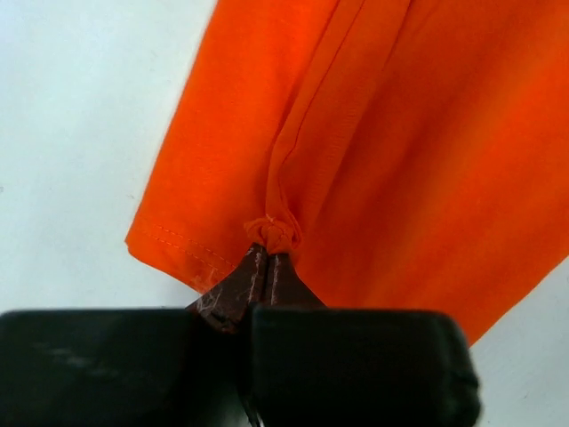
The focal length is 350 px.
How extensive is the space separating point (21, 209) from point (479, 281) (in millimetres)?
244

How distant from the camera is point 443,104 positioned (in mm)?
149

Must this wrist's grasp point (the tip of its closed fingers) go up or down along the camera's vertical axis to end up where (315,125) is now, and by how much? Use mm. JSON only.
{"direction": "up", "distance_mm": 56}

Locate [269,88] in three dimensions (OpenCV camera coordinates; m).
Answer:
(-0.007, -0.057, 0.155)

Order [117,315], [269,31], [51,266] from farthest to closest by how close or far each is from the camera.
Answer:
[51,266], [269,31], [117,315]

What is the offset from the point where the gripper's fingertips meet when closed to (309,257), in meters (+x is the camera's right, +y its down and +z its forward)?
(0.018, 0.003, 0.020)

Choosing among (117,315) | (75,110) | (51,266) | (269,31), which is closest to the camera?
(117,315)

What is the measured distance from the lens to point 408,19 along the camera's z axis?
0.465 feet

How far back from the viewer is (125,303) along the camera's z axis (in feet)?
0.665

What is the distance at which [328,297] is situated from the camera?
0.173 metres

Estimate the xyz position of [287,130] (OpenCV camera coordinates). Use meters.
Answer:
(0.001, -0.038, 0.155)

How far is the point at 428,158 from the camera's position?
15.4 centimetres

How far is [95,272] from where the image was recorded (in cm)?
20.0

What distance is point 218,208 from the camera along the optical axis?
0.557 ft

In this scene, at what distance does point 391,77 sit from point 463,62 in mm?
30

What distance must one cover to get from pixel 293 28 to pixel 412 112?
6.3 centimetres

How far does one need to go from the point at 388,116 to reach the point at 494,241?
0.075m

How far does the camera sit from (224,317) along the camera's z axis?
0.251 feet

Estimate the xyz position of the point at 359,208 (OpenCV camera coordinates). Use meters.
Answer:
(0.035, -0.004, 0.164)

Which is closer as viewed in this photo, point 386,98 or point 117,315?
point 117,315

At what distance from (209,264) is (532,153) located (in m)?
0.156

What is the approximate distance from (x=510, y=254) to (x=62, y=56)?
23.2 centimetres

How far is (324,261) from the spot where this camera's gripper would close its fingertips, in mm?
33

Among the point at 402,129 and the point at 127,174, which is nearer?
the point at 402,129

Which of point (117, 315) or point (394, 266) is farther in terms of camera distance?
point (394, 266)

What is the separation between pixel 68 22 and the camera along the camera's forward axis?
0.535ft

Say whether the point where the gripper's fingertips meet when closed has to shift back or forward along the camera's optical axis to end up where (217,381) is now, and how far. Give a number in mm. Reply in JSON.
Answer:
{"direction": "back", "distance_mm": 93}
